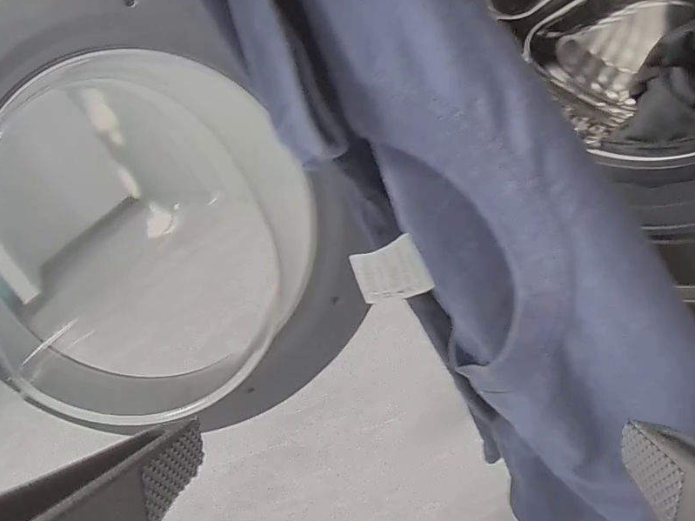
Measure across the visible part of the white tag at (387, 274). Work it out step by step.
True span ≈ 3.1 cm
Opposite edges: (359, 286), (422, 260)
Apparent span = √((422 − 359)² + (286 − 260)²) = 68 px
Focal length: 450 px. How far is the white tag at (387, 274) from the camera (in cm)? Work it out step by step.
Depth = focal length × true span ÷ apparent span = 450 × 3.1 ÷ 68 = 20.5 cm
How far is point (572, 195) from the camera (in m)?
0.175
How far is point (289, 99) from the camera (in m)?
0.159
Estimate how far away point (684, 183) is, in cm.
31.5
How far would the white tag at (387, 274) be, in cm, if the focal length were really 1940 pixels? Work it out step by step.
Depth = focal length × true span ÷ apparent span = 1940 × 3.1 ÷ 68 = 88.4 cm
